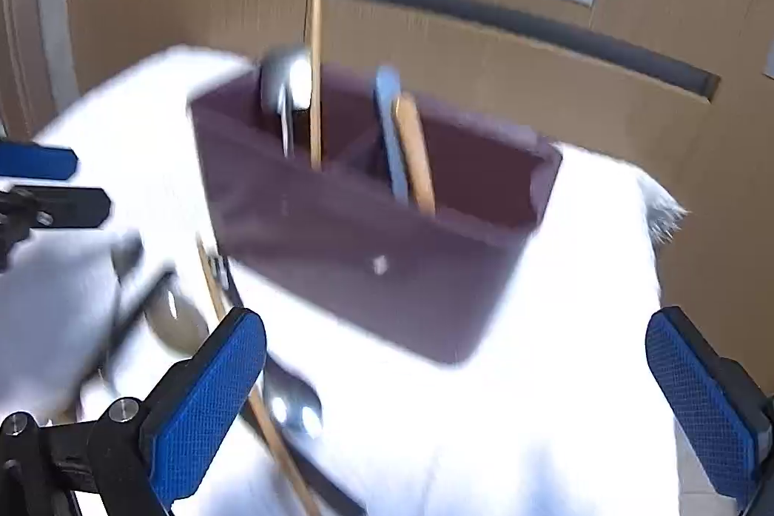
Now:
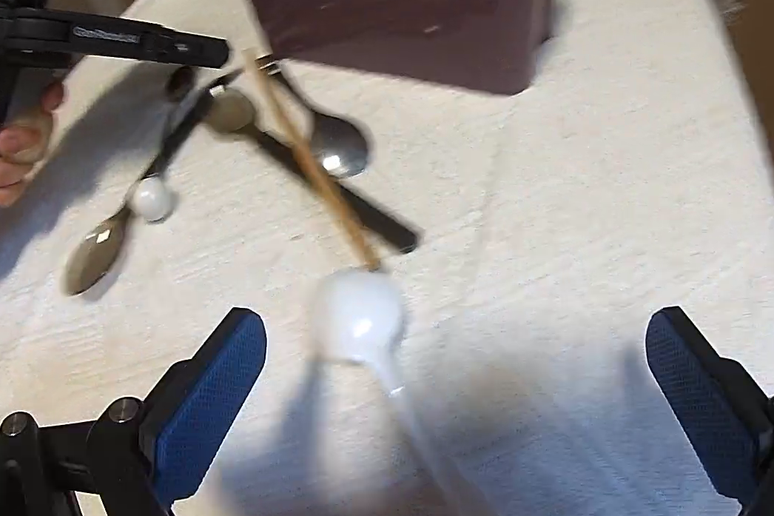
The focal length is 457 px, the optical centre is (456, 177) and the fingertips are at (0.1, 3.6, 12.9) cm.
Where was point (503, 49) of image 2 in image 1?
[456, 334]
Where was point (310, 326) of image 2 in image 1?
out of view
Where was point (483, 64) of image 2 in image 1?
[434, 339]
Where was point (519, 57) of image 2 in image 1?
[471, 341]
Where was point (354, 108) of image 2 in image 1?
[306, 359]
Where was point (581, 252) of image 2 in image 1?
out of view
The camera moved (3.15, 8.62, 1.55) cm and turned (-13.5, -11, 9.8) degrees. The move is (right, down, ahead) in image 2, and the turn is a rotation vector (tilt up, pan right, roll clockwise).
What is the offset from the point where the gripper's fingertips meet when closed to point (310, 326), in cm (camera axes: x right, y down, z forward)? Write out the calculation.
Same point in image 1: out of view, so can't triangulate
Estimated depth ~ 15.9 cm
Right of the camera ~ -5.5 cm
Down from the camera ~ 5.6 cm
Offset = (right, down, depth) - fingertips = (-5.5, 5.6, 15.9) - (0.1, 3.6, 12.9) = (-5.6, 2.0, 3.0) cm
Between the fingers? no
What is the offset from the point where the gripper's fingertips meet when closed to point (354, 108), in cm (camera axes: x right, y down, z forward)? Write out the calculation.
Same point in image 1: (306, 359)
Lens distortion: too large to triangulate
Estimated depth ~ 23.9 cm
Right of the camera ~ -5.5 cm
Down from the camera ~ -3.7 cm
Offset = (right, down, depth) - fingertips = (-5.5, -3.7, 23.9) - (0.1, 3.6, 12.9) = (-5.6, -7.3, 11.0) cm
Between the fingers? no
